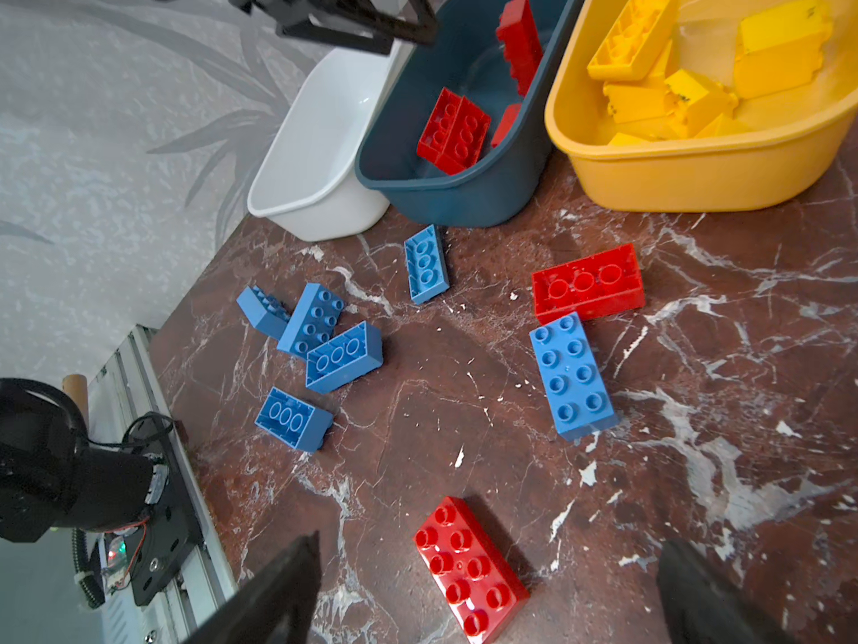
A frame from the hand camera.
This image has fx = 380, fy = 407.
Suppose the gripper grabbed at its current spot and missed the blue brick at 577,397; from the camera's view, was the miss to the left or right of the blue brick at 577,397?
Left.
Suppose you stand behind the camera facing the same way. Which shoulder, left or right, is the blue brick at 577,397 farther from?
Left.
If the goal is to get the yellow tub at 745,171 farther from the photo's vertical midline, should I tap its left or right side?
Left.
